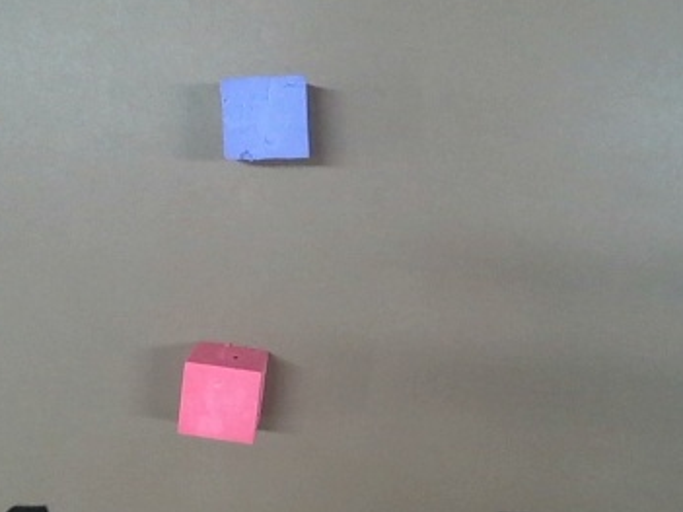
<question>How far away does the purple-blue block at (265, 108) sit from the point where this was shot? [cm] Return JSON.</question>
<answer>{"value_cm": 54.6}</answer>
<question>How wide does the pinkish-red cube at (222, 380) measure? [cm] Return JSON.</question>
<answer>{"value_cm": 6.3}</answer>
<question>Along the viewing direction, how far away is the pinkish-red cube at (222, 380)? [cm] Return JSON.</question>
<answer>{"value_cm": 57.9}</answer>
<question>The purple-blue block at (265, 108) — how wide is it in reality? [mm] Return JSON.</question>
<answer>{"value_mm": 59}</answer>
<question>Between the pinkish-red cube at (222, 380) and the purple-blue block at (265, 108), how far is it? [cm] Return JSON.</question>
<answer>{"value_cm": 20.8}</answer>
